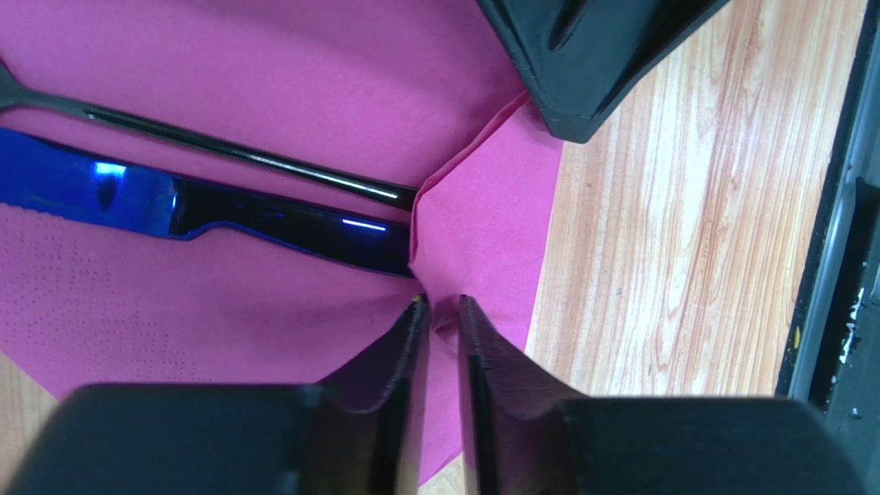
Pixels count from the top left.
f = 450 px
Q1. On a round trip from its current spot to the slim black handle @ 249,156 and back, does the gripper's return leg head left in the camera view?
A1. No

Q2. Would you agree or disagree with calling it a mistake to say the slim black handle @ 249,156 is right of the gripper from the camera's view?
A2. Agree

